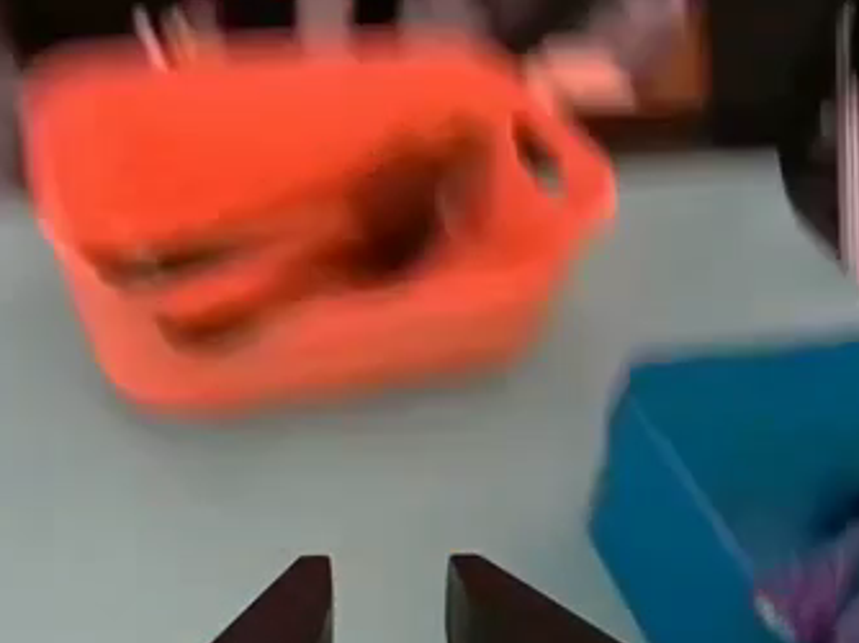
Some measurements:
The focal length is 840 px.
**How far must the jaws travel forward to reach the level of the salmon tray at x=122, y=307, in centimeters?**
Still 17.0 centimeters.

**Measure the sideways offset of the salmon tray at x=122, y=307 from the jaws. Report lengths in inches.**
Around 2.8 inches to the left.

